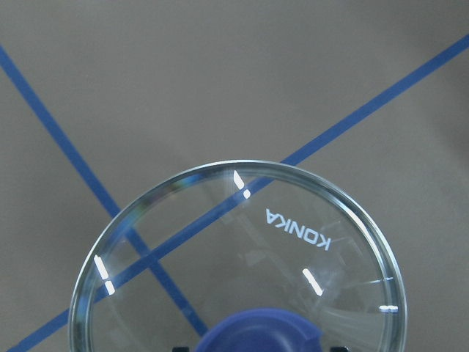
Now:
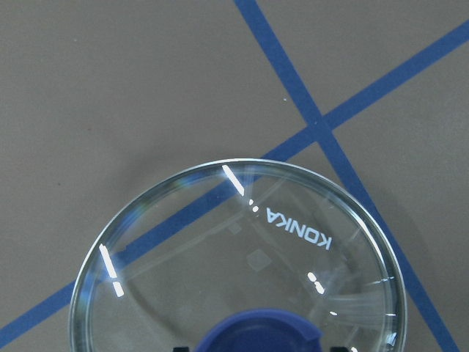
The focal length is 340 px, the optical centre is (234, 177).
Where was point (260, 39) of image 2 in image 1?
[104, 204]
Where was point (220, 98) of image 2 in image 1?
[79, 242]
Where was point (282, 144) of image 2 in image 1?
[123, 271]
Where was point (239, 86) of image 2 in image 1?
[91, 234]
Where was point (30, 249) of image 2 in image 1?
out of view
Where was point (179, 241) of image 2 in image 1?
[51, 341]
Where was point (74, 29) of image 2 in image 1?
out of view
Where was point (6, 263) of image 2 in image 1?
out of view
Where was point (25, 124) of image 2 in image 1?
out of view
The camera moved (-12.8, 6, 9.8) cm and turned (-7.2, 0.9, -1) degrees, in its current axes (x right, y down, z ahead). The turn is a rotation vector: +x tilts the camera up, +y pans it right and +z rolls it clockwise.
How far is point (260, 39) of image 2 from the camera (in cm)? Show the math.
Same point in image 1: (104, 204)
Lens distortion: small
Without the rotation = (104, 204) rotated by (7.2, -0.9, 1) degrees = (98, 159)
Disparity in x = 98 − 260 = -162 px
Pixels from centre = 98 − 234 = -136 px
Depth = (focal length × move right − pixels from centre × move ahead) ÷ disparity = (340 × (-12.8) − (-136) × 9.8) ÷ (-162) = (-4352 − (-1332.8)) ÷ (-162) = -3019.2 ÷ (-162) = 18.6 cm
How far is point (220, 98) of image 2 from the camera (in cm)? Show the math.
Same point in image 1: (79, 242)
Lens distortion: small
Without the rotation = (79, 242) rotated by (7.2, -0.9, 1) degrees = (74, 196)
Disparity in x = 74 − 220 = -146 px
Pixels from centre = 74 − 234 = -160 px
Depth = (focal length × move right − pixels from centre × move ahead) ÷ disparity = (340 × (-12.8) − (-160) × 9.8) ÷ (-146) = (-4352 − (-1568)) ÷ (-146) = -2784 ÷ (-146) = 19.1 cm
